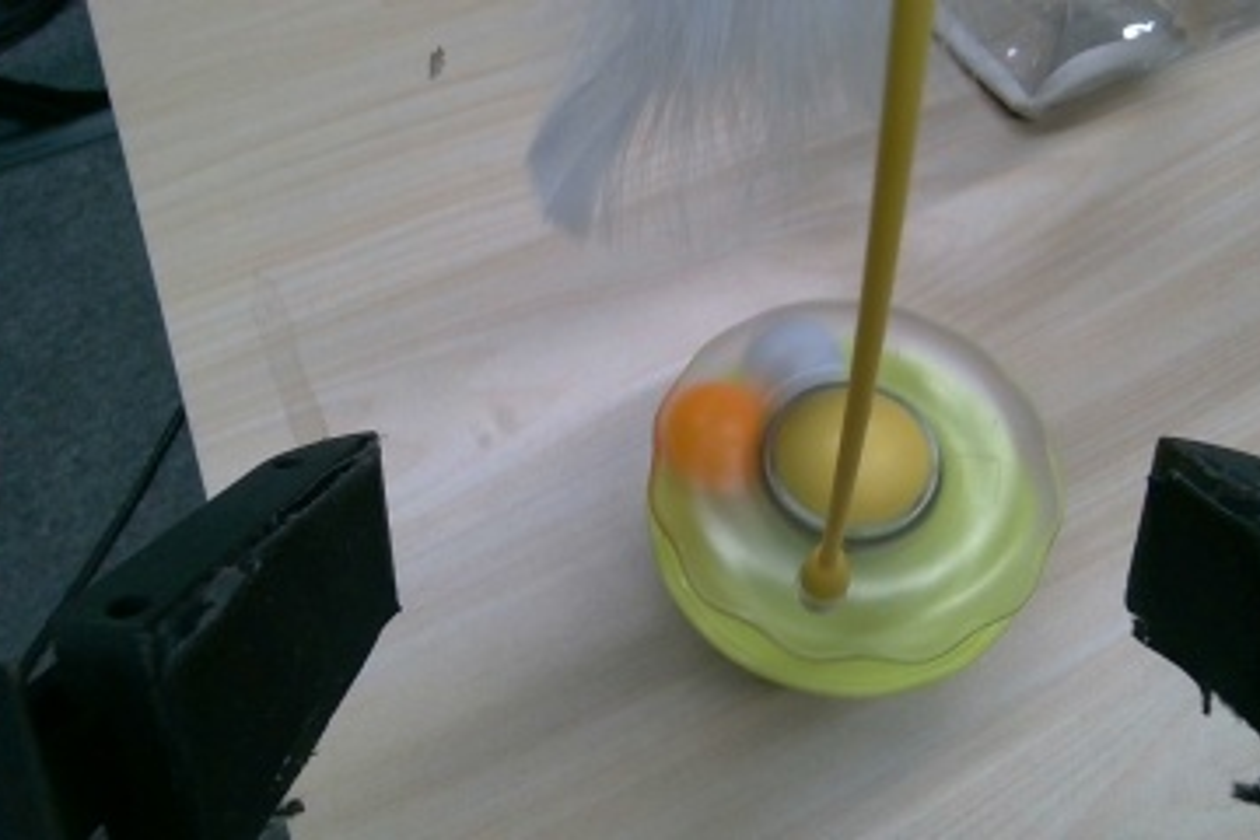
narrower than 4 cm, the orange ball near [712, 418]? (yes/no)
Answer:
Yes
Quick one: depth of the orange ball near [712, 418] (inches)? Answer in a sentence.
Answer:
In camera coordinates, the orange ball near [712, 418] has a depth of 6.4 in.
